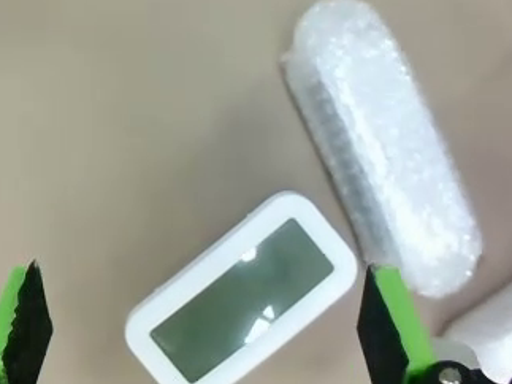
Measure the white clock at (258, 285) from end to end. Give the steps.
Actual size ≈ 13.4 cm
Edges: (150, 374), (330, 227)
Size in the image = √((330 − 150)² + (374 − 227)²) = 232 px
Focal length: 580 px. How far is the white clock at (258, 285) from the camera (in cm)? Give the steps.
Distance from the camera = focal length × actual size / size in the image = 580 × 13.4 / 232 = 33.5 cm
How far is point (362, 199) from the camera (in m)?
0.312
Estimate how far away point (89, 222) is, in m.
0.375
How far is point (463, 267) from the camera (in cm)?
28.4
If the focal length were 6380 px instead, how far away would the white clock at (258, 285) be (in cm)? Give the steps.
Distance from the camera = focal length × actual size / size in the image = 6380 × 13.4 / 232 = 368.5 cm
